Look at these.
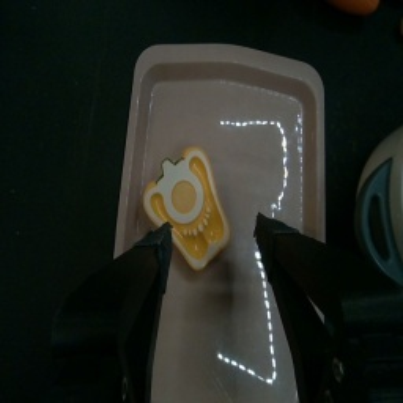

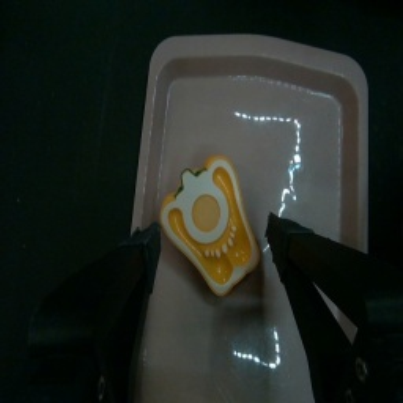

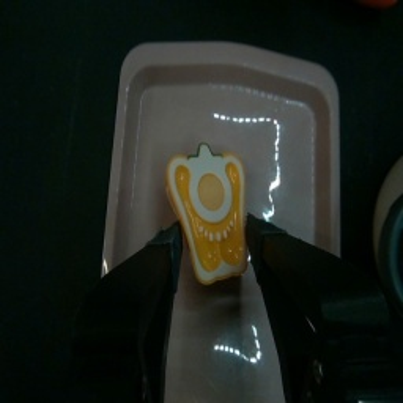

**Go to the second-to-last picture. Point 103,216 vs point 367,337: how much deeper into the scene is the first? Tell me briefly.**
My estimate is 10.9 centimeters.

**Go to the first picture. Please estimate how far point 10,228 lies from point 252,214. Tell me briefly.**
I get 19.1 centimeters.

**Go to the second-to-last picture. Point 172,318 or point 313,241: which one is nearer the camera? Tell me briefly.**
Point 313,241 is closer to the camera.

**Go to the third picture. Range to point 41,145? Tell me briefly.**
Approximately 17.2 centimeters.

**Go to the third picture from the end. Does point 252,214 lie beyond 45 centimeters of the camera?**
no

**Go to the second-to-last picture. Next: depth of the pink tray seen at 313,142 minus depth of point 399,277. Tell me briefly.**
The pink tray seen at 313,142 is farther by 10.7 centimeters.

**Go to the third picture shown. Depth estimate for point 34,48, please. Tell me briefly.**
Roughly 18.0 centimeters from the viewpoint.

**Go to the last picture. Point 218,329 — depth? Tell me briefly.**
Depth: 16.2 centimeters.

